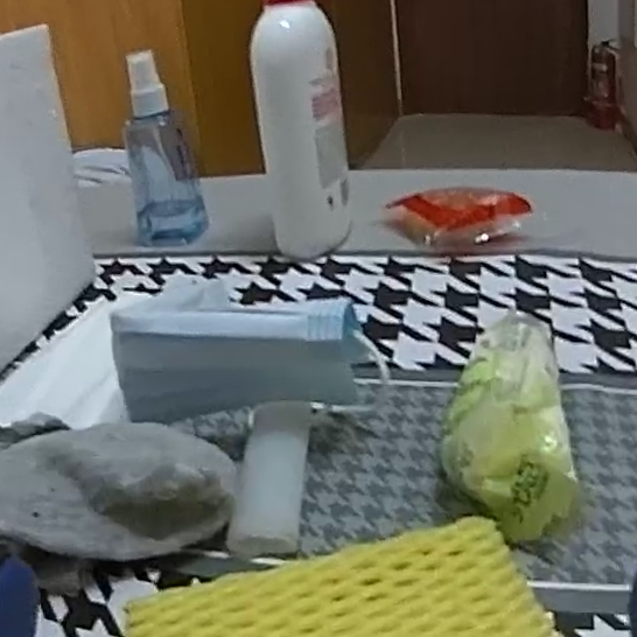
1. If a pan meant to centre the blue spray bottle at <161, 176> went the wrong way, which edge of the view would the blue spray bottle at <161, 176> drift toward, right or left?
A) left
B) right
A
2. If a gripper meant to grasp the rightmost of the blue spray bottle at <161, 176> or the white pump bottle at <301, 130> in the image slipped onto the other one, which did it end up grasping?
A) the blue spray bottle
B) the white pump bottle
A
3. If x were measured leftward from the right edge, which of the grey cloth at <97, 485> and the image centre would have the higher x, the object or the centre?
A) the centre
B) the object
B
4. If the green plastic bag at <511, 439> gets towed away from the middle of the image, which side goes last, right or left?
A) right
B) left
B
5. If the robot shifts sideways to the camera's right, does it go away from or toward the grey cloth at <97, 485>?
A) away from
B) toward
A
